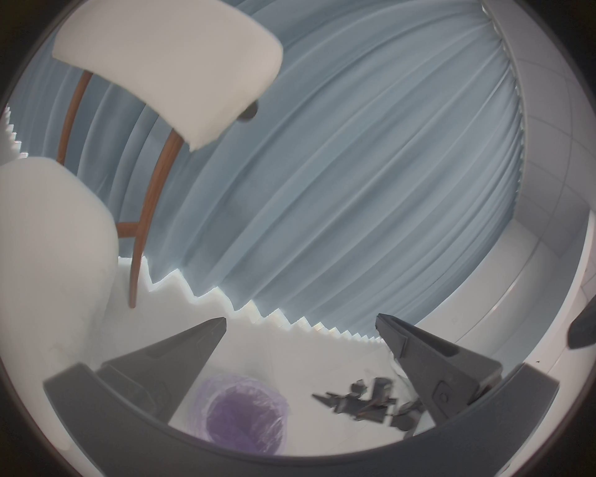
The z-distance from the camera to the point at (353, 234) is 64.4 centimetres.
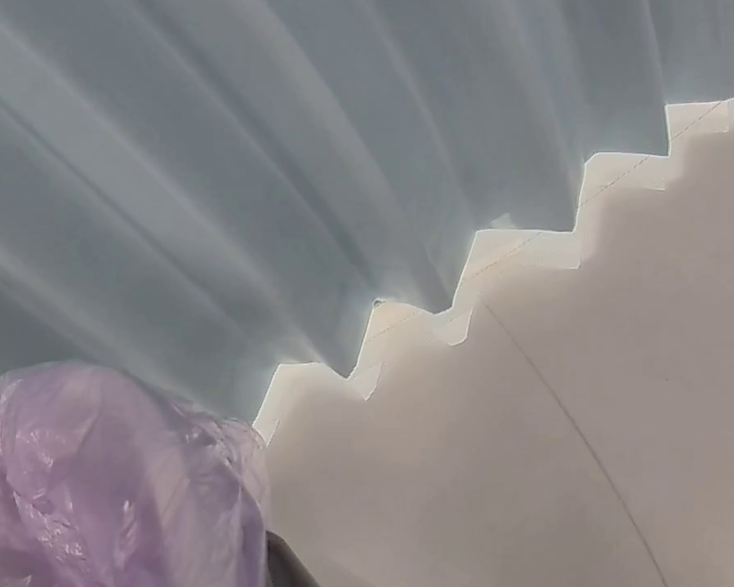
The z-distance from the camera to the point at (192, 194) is 39.8 centimetres.
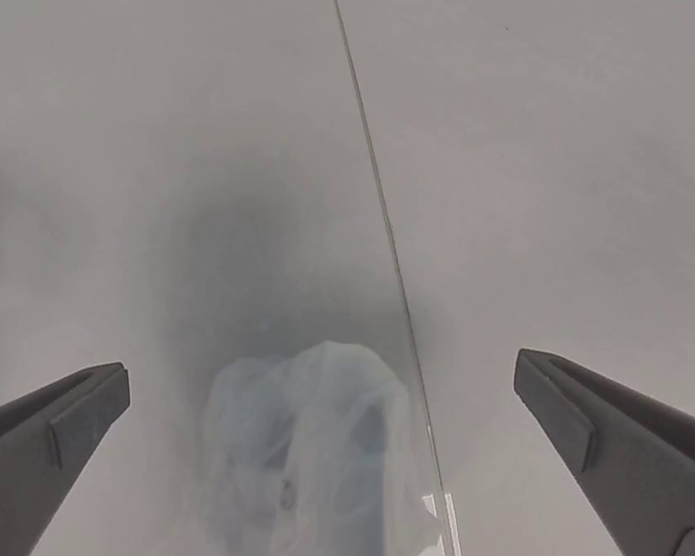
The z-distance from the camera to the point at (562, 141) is 22.9 centimetres.
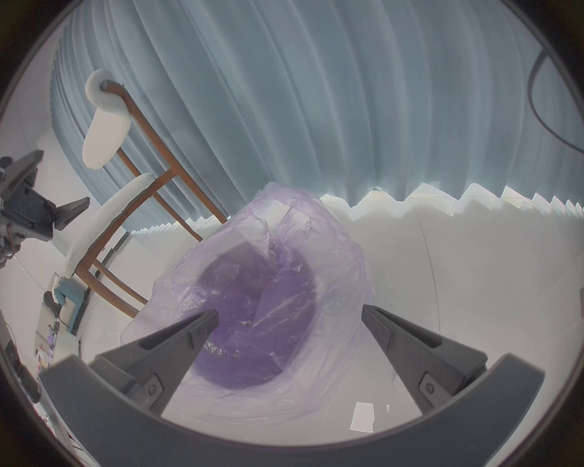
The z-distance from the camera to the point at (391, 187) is 45.7 centimetres.
